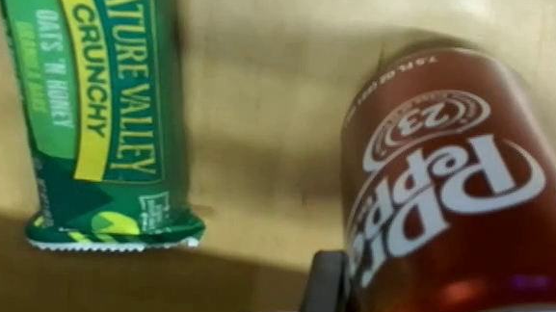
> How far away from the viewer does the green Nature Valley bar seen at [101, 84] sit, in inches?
About 7.4 inches.
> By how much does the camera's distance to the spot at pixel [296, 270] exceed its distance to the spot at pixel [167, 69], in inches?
About 2.0 inches.
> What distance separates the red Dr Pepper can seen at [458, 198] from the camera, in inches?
About 5.3 inches.
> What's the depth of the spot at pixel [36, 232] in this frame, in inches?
About 8.8 inches.
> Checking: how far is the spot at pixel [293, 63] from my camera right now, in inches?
About 8.1 inches.
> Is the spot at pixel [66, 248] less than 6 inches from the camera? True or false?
False.
